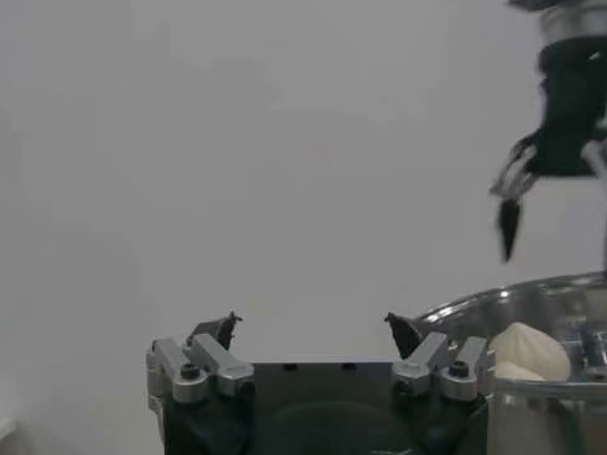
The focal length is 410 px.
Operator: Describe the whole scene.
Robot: A black gripper with silver linkages and two dark fingers reaches in from the bottom of the view, in front of a plain pale background. At the right is a shiny metal container with a pale, rounded, pointed item inside. Above it, another dark gripper-like device with silver parts hangs down.
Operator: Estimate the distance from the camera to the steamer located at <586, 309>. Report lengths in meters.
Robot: about 0.431m
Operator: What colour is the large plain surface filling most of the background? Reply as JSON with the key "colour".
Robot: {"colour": "light grey"}
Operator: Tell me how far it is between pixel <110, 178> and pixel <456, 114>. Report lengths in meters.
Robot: about 0.592m
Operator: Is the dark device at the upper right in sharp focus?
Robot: No, it looks blurry.
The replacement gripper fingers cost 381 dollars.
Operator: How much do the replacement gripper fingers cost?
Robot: 381 dollars
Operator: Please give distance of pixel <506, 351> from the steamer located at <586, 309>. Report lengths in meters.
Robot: about 0.120m
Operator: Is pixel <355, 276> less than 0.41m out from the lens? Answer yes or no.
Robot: no
